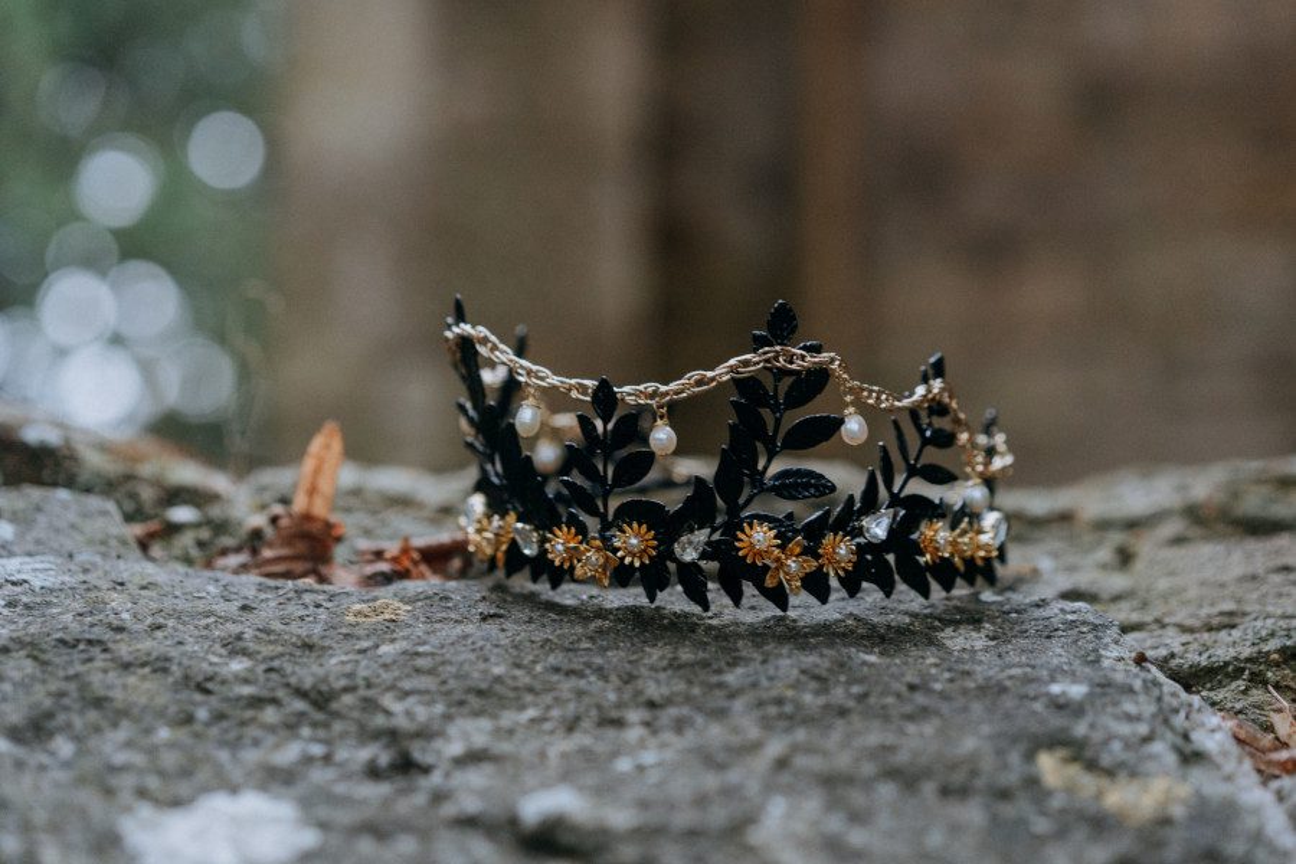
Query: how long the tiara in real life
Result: 5.6 inches
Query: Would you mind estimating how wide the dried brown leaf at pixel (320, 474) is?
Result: 0.4 inches
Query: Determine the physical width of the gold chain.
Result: 0.2 inches
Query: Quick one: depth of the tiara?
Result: 16.5 inches
